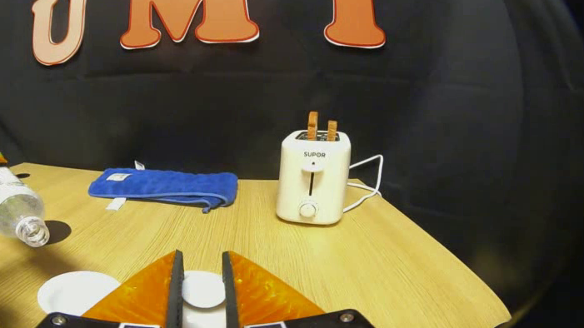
camera to the cream toaster @ (313, 178) distance pls
Tell me briefly.
Answer: The cream toaster @ (313, 178) sits about 16.2 in away.
Camera-to-wooden table @ (396, 280) range? Tell me briefly.
Answer: Approximately 11.3 in.
From this vantage point, how far off is the folded blue towel @ (163, 187)? Tell me briefly.
Answer: The folded blue towel @ (163, 187) sits about 19.7 in away.
Less than 40 in between the lens and the surface at (207, 211)?
Answer: yes
